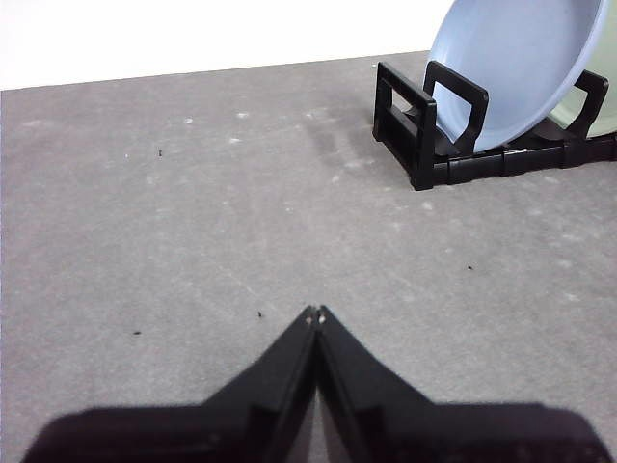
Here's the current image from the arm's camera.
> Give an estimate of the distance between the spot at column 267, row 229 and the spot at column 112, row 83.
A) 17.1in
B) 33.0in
A) 17.1in
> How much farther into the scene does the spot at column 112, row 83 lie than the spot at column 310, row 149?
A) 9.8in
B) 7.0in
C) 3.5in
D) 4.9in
B) 7.0in
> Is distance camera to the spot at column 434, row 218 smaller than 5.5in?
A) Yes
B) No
B) No
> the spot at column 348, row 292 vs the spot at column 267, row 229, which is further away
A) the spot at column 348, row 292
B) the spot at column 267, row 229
B) the spot at column 267, row 229
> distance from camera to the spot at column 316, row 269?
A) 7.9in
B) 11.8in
B) 11.8in
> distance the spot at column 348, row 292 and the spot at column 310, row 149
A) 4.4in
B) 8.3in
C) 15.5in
B) 8.3in
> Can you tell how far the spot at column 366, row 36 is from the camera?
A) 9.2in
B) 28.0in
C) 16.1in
B) 28.0in
